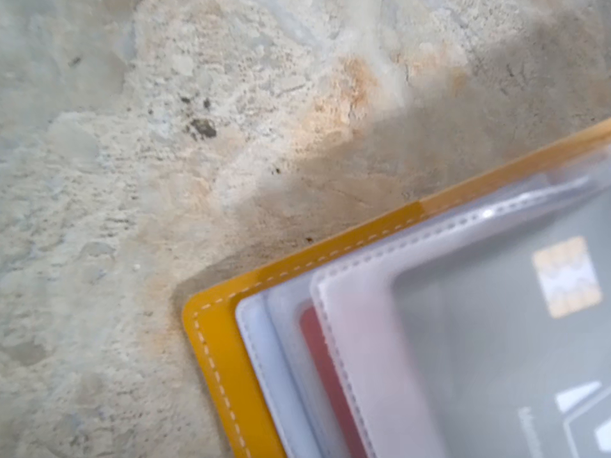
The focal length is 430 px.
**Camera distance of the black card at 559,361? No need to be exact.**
Roughly 7 cm

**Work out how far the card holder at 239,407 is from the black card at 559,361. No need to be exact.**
Roughly 7 cm

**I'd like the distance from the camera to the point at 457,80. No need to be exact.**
Roughly 14 cm

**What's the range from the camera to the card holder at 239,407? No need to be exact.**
Roughly 9 cm

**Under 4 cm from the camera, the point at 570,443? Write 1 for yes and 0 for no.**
0

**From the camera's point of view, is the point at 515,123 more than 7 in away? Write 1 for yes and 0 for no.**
0

